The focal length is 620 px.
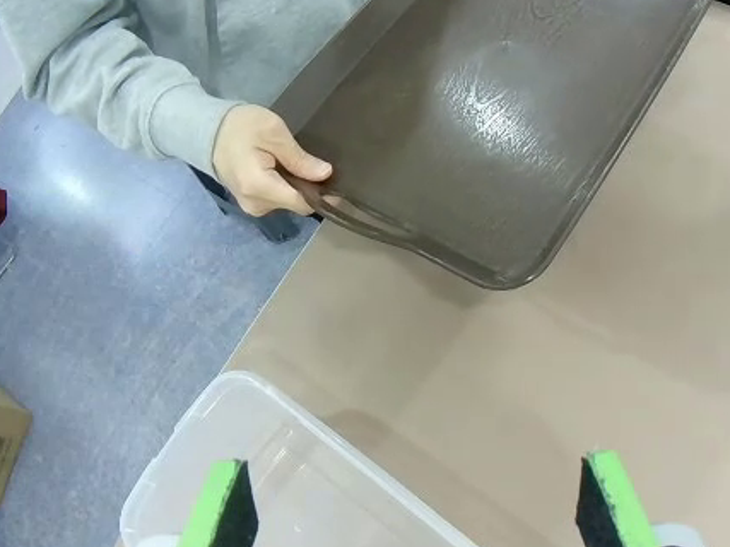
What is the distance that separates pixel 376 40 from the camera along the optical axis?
54.5 centimetres

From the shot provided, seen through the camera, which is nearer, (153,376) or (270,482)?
(270,482)

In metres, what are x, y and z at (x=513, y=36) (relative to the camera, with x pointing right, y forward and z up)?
(0.121, 0.479, 0.197)

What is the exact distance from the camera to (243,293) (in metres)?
1.689

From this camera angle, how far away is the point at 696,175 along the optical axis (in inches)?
21.62

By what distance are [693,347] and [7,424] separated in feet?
6.347

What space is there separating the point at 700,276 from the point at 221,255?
144.7 centimetres

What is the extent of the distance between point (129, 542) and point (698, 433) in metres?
0.509

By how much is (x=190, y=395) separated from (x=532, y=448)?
4.222 ft

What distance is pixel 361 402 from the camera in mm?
578

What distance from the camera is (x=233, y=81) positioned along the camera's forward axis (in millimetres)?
641

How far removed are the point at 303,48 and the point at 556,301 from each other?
0.370 meters

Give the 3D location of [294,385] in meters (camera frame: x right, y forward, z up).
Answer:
(-0.071, 0.608, -0.111)

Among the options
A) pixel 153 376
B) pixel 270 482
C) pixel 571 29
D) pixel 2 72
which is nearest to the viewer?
pixel 571 29

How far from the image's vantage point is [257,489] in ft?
1.904

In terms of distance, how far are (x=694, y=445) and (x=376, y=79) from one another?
1.383 ft

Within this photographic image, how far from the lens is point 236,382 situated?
0.523 meters

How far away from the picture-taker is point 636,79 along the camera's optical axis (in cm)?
41.0

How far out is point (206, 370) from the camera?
64.43 inches

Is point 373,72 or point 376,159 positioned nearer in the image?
point 376,159

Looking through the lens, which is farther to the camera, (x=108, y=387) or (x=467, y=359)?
(x=108, y=387)

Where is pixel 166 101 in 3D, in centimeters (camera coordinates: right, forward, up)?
(-16.8, 49.0, 14.3)

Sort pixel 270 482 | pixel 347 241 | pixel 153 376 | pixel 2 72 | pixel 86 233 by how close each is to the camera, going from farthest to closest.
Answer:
pixel 2 72
pixel 86 233
pixel 153 376
pixel 347 241
pixel 270 482
